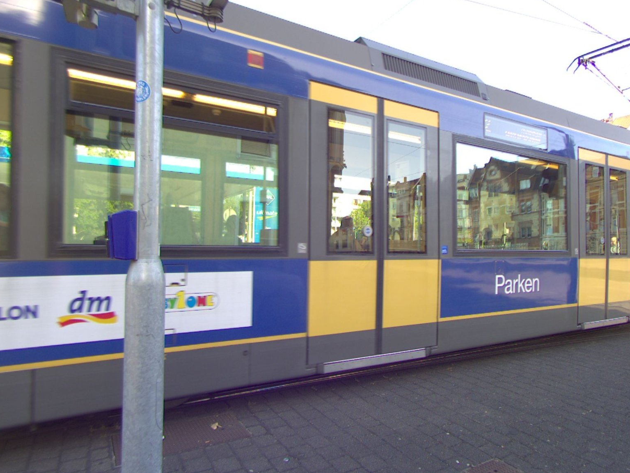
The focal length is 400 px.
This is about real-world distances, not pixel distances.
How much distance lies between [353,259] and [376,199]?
3.68ft

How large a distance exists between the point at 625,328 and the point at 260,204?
6.82m

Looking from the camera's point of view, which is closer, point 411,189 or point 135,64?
point 135,64

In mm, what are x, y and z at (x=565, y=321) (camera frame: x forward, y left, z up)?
(5420, -3405, -1112)

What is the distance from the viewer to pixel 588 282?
5662 millimetres

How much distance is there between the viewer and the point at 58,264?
98.4 inches

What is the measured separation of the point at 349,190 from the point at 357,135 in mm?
484

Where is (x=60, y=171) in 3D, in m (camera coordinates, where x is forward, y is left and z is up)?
(2.53, 1.58, 0.38)

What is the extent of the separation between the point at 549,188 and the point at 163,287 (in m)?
4.88

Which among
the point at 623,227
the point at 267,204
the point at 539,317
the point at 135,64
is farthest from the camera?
the point at 623,227

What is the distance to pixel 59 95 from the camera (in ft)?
8.22

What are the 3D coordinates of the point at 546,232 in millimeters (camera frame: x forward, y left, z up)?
(5405, -3127, 50)

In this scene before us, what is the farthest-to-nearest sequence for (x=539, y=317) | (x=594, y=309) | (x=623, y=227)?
1. (x=623, y=227)
2. (x=594, y=309)
3. (x=539, y=317)

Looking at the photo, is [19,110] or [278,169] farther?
[19,110]

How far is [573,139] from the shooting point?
559 cm

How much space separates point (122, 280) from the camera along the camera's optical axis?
8.22 feet

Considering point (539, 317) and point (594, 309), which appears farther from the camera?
point (594, 309)

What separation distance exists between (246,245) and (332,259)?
0.80 metres

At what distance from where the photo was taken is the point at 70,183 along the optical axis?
255 cm

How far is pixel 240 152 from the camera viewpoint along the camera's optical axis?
317cm

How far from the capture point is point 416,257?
160 inches

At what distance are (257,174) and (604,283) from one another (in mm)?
5520

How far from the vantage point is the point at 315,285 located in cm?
345
